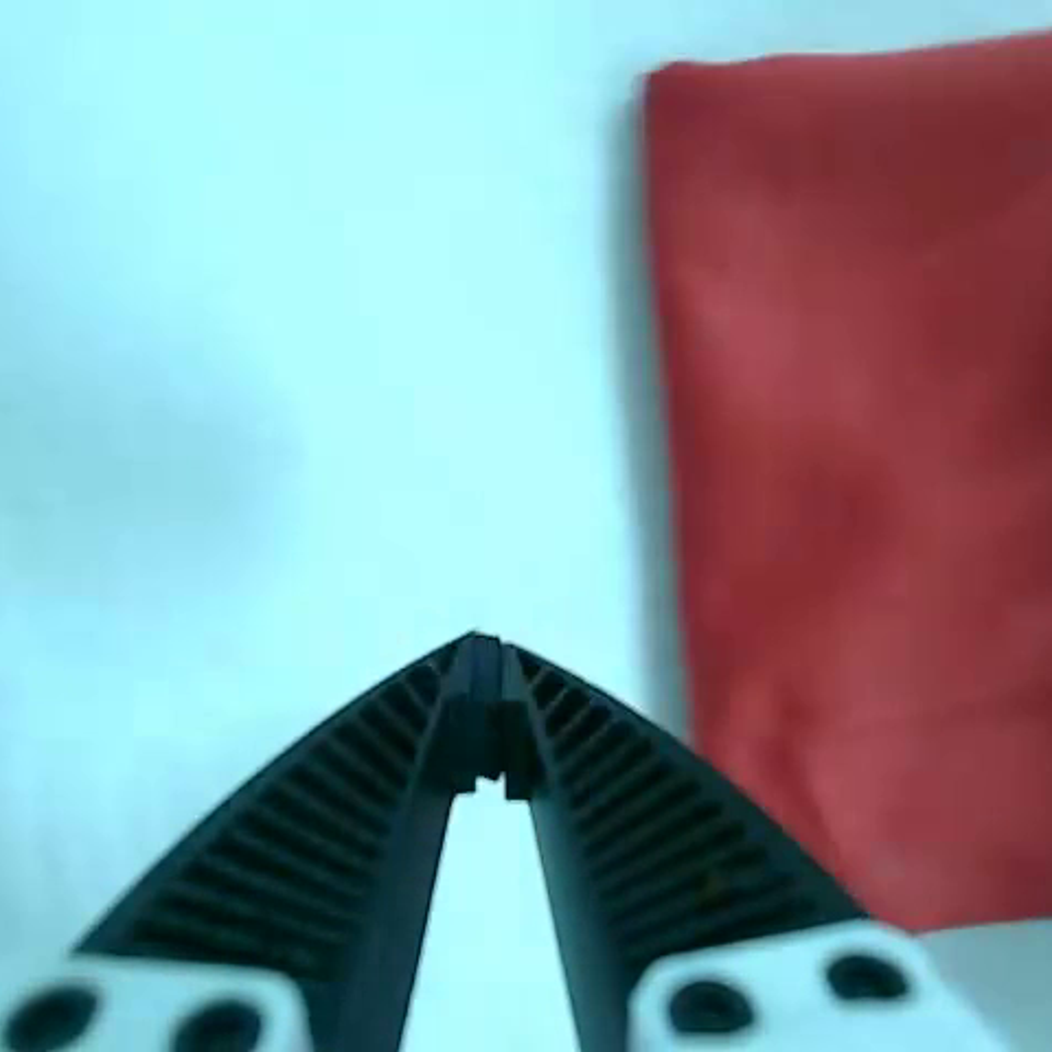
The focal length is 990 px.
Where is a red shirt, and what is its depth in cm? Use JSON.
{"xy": [947, 485], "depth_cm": 18.3}
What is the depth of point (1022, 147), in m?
0.172
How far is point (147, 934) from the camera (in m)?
0.082
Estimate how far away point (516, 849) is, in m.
0.199
